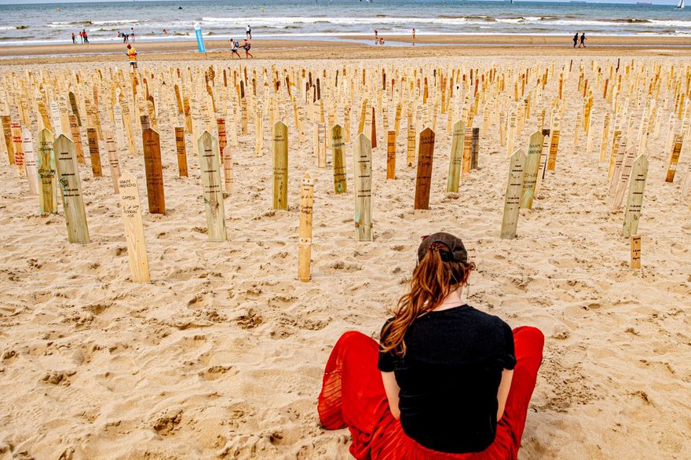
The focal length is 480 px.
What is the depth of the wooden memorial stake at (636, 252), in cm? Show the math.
Opposite edges: (635, 234), (635, 269)
True size ≈ 30.5 cm
Size in pixels = 269 - 234 = 35 px
Depth = focal length * true size / size in pixels = 480 * 30.5 / 35 = 418.3 cm
